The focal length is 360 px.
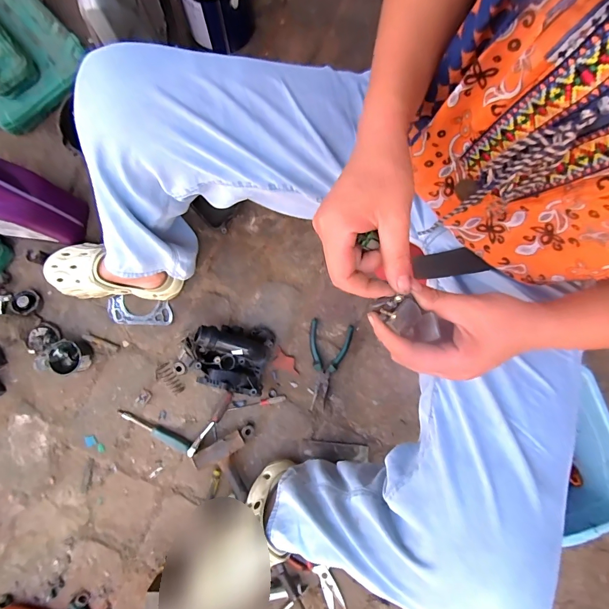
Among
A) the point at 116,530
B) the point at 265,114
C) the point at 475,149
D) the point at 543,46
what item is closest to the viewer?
the point at 543,46

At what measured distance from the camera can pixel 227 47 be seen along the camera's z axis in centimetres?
79.3

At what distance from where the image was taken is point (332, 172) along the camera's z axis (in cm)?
41.0

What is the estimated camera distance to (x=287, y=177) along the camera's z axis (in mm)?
406

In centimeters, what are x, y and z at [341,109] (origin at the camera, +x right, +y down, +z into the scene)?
(4.0, -20.9, 39.0)

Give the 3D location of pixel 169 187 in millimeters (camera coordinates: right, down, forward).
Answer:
(-155, -135, 417)

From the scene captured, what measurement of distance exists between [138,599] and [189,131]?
0.829 m

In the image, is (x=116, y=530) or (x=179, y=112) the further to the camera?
(x=116, y=530)

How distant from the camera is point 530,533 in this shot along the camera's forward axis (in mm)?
301

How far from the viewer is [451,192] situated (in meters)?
0.370

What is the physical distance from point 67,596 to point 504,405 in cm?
84.5

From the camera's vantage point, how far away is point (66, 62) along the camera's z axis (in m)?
0.753

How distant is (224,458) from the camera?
703 millimetres

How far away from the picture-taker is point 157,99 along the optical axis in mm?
335

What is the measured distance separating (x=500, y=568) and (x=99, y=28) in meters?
0.888

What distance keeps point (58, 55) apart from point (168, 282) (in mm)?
527

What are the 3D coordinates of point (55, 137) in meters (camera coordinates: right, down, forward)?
(-0.529, -0.354, 0.772)

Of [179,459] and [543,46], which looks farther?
[179,459]

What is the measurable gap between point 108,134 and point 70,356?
540 millimetres

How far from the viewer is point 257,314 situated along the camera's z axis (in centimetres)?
77.2

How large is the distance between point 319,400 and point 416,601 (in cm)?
43.9

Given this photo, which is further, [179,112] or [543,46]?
[179,112]

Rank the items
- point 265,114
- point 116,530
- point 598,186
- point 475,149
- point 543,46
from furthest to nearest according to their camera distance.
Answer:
point 116,530
point 265,114
point 475,149
point 598,186
point 543,46
